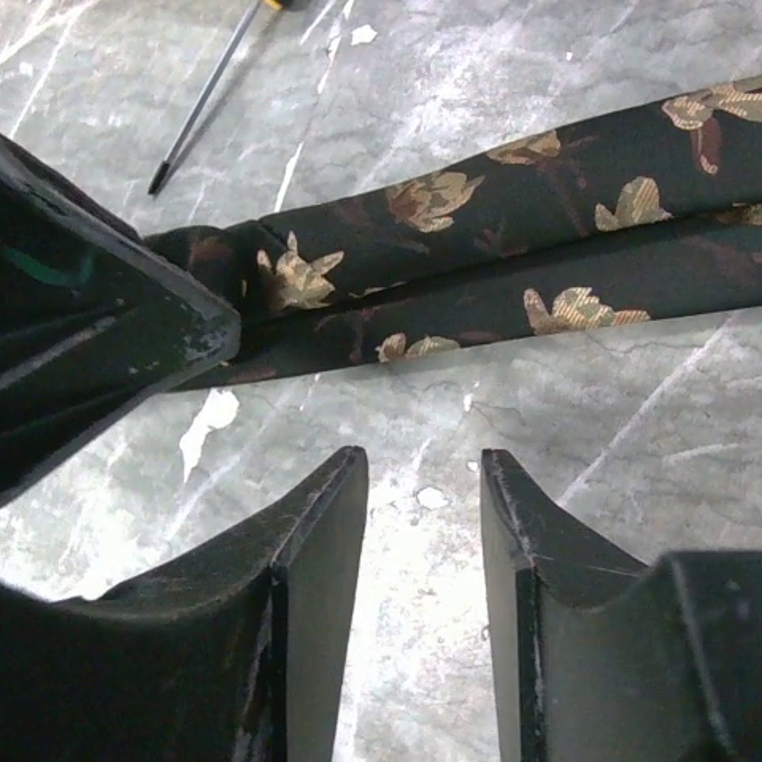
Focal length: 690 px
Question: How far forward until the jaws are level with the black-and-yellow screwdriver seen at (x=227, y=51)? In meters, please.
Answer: About 0.144 meters

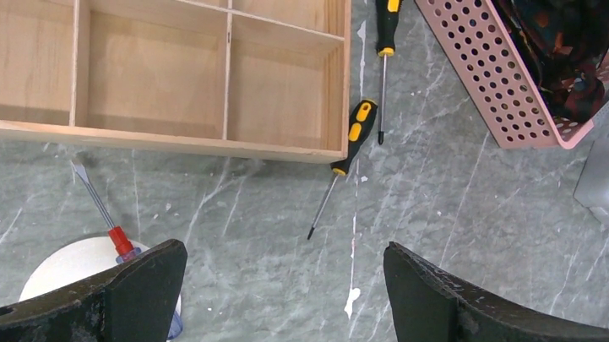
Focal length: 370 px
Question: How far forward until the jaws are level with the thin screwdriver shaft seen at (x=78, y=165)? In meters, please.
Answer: About 0.132 meters

